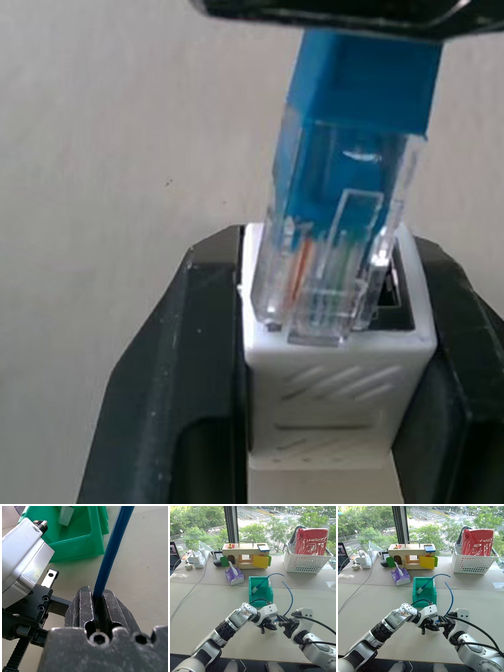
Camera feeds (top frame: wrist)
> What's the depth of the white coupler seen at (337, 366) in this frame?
approx. 6.8 centimetres
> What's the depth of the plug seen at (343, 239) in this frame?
approx. 6.2 centimetres
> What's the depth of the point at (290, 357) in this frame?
approx. 6.7 centimetres
